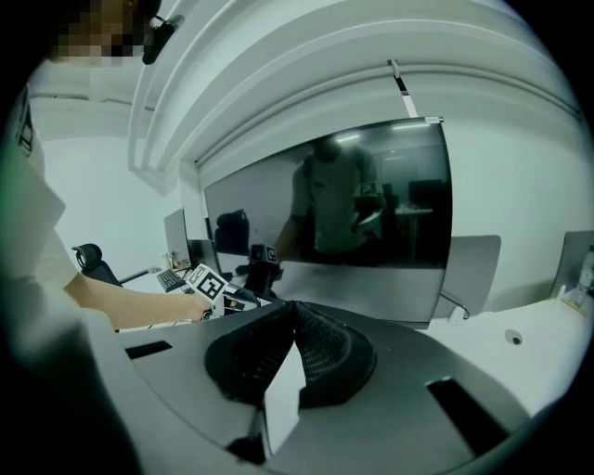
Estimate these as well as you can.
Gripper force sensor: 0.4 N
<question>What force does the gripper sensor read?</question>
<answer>0.4 N</answer>
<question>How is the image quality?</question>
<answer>Strong fisheye distortion, slightly soft, dark corners</answer>
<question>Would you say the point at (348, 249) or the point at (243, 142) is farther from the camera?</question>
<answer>The point at (243, 142)</answer>
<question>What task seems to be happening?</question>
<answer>Someone seems to be using hand-held grippers, one of which is holding a thin white piece.</answer>
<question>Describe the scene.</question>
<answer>A fisheye view shows a white-walled office with a large dark screen that reflects a person standing in front of it. A person at the left, with their face blurred out, reaches out an arm near a device with a square black-and-white marker. A dark gripper holding a thin white piece is in the foreground, with desks, a keyboard and an office chair in the background.</answer>
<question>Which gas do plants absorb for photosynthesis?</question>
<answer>Carbon dioxide</answer>
